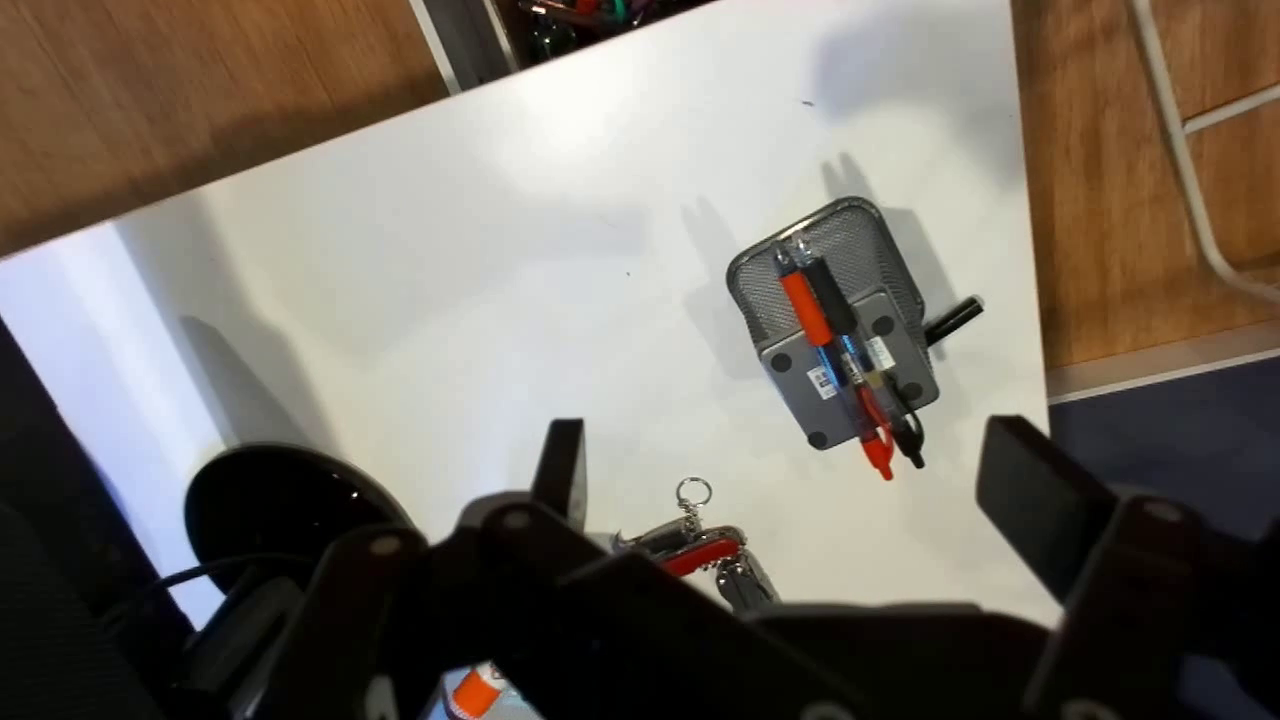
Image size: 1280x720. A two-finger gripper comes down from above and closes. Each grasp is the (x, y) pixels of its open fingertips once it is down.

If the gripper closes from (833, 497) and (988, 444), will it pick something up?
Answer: No

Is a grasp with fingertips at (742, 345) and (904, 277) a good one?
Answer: Yes

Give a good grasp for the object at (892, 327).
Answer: [[761, 386], [927, 310]]

